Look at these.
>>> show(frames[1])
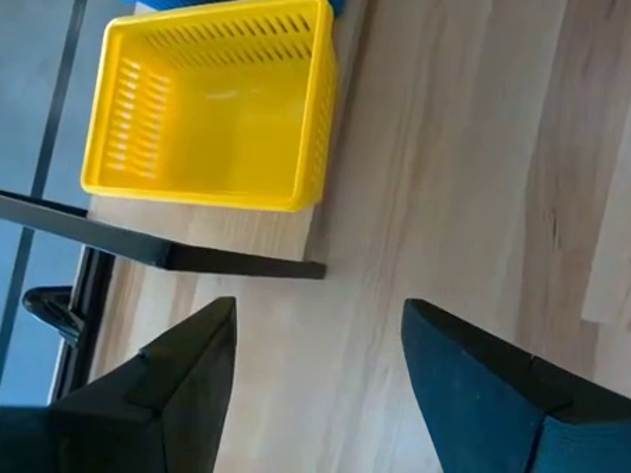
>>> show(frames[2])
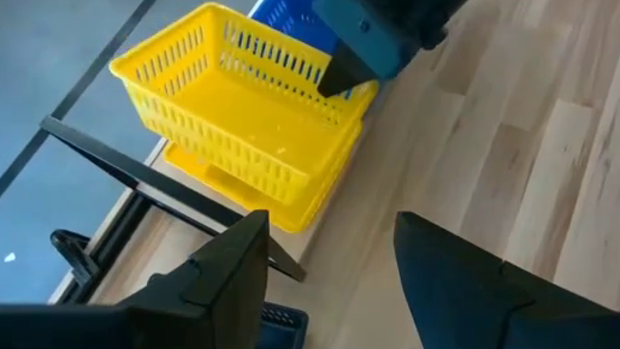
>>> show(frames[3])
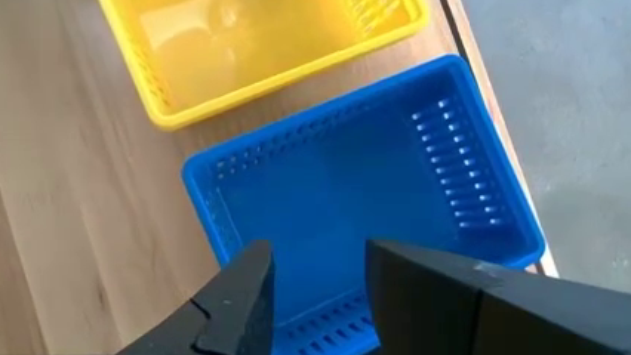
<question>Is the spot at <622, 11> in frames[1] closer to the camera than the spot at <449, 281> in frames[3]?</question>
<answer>no</answer>
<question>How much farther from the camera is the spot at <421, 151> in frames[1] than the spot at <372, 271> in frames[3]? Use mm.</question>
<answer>215 millimeters</answer>
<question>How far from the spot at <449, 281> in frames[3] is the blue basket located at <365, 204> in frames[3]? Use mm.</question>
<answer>261 millimeters</answer>
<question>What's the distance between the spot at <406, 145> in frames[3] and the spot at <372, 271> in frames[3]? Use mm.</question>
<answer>248 millimeters</answer>
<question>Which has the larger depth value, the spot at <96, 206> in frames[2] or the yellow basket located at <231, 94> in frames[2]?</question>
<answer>the spot at <96, 206> in frames[2]</answer>
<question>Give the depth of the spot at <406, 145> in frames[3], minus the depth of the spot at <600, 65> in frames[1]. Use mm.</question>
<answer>58 millimeters</answer>
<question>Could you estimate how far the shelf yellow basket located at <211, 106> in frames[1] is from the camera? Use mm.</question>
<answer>337 millimeters</answer>
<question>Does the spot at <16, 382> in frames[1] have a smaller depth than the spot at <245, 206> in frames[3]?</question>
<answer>no</answer>
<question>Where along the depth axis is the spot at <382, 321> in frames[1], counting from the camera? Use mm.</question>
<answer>313 millimeters</answer>
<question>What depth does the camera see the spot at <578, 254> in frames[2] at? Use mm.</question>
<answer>360 millimeters</answer>
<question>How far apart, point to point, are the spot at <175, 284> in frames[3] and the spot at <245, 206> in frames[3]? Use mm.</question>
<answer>70 millimeters</answer>
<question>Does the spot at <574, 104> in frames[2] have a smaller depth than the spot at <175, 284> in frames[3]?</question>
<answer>no</answer>
